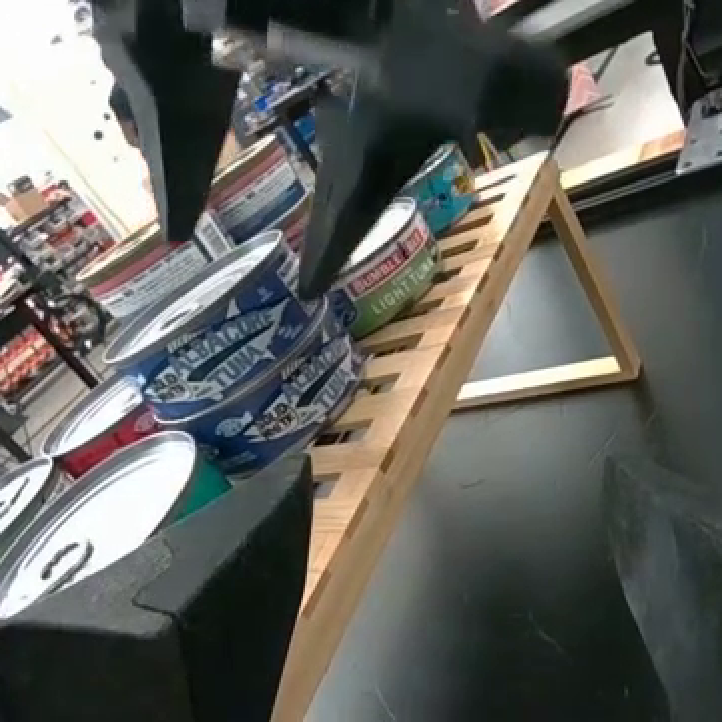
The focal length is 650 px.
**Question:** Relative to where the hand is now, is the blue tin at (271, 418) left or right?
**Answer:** left

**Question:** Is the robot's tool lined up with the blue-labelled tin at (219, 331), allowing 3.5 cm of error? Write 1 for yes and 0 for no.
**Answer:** 0

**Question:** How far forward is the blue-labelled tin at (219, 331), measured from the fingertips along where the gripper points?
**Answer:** 4.7 in

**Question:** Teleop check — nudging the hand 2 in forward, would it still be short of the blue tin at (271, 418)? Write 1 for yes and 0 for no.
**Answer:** 1

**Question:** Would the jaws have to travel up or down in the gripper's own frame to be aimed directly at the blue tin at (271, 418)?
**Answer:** down

